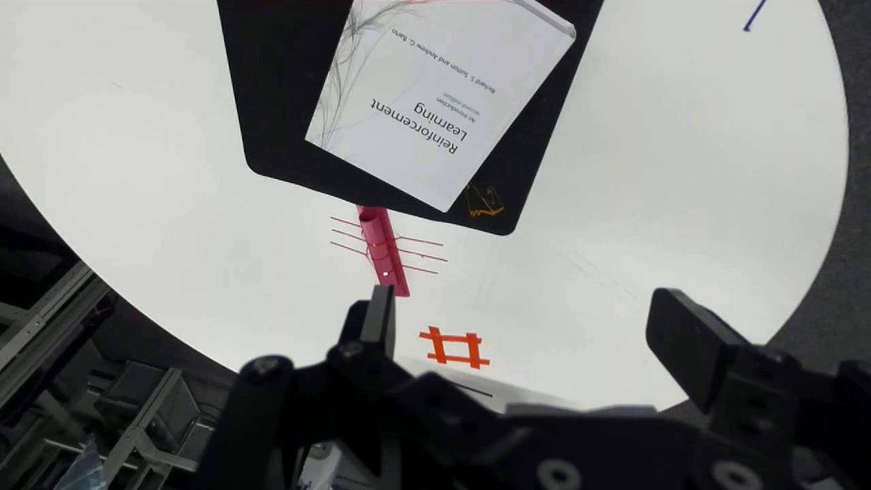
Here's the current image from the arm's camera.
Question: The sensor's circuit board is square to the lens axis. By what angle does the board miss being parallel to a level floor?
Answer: ~47°.

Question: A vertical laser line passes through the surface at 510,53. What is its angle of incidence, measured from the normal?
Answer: ~1°.

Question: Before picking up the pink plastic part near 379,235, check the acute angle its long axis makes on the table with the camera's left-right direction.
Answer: ~79°.

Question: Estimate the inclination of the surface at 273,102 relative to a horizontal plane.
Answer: ~1°.

